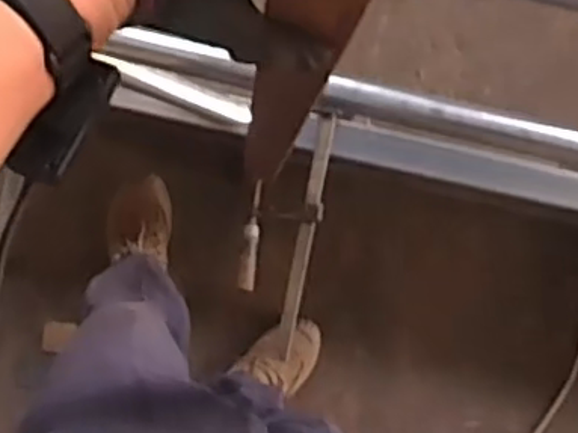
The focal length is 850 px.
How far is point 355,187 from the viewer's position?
139.3 centimetres

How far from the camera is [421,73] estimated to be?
55.62 inches

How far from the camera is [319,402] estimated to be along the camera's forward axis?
1.370m

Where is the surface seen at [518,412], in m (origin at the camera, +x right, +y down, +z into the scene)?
(0.374, 0.320, 1.375)

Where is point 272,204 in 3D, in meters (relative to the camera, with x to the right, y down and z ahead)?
(-0.023, -0.016, 1.166)

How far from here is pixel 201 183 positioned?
1.303 m

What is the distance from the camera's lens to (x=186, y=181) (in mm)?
1321

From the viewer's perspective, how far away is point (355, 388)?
137.6 centimetres

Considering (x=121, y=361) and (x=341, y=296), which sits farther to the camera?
(x=341, y=296)

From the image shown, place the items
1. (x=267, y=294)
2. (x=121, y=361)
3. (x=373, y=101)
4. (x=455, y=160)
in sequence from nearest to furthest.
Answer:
(x=121, y=361), (x=373, y=101), (x=455, y=160), (x=267, y=294)

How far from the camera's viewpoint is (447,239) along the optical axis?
4.603 ft

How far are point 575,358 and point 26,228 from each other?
901 millimetres

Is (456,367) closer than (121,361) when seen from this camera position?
No

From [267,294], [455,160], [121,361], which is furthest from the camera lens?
[267,294]

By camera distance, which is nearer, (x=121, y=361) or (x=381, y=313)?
(x=121, y=361)

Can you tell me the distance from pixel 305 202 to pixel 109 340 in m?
0.429

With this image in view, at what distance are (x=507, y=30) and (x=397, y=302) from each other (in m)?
0.475

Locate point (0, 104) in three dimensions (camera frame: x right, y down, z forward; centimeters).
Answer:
(-12.1, -4.7, 35.7)

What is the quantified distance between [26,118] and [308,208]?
2.617 feet

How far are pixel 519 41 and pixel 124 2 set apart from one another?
1091mm

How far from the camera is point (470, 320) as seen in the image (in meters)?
1.398

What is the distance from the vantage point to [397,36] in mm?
1389

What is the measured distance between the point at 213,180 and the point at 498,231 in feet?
1.580
